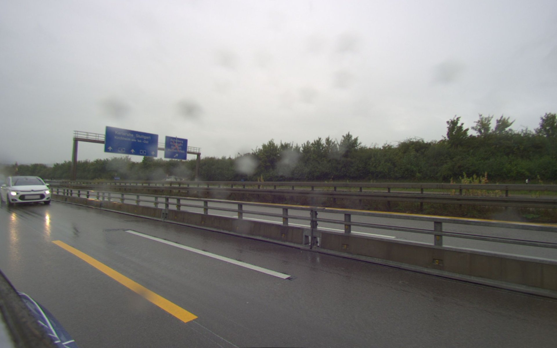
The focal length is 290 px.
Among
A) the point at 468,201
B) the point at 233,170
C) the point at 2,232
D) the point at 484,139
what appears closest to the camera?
the point at 2,232

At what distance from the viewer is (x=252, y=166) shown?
54.1m

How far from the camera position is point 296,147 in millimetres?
50424

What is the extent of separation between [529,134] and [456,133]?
6.47 meters

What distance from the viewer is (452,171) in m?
32.1

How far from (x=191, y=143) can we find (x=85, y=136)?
18.6 m

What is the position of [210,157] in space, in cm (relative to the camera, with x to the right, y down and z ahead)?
(-1623, -386, 7421)

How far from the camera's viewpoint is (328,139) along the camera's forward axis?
45.1m

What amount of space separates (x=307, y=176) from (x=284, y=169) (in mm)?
5425

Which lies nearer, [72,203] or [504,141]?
[72,203]

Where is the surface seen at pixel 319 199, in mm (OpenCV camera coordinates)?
(2385, 1346, 15288)

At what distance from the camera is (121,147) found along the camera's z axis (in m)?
49.9

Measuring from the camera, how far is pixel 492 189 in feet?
36.1

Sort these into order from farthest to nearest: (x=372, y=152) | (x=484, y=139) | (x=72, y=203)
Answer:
(x=372, y=152) → (x=484, y=139) → (x=72, y=203)

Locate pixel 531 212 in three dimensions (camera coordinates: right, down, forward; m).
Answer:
(8.27, 1.24, 9.32)

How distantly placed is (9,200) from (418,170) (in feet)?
121

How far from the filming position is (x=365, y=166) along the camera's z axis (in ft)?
127

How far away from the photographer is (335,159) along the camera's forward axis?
1670 inches

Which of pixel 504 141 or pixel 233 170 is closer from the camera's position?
pixel 504 141

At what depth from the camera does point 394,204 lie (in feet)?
40.5

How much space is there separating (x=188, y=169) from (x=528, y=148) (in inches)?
2424

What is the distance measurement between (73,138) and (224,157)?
91.6 ft

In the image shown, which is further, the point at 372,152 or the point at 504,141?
the point at 372,152
